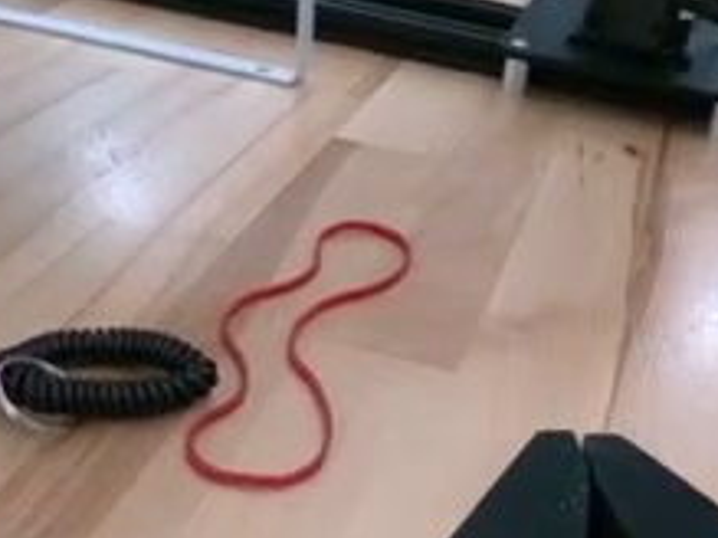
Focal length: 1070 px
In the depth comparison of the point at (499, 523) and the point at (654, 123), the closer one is the point at (499, 523).
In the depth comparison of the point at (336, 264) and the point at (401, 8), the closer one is the point at (336, 264).
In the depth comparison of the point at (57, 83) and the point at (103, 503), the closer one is the point at (103, 503).
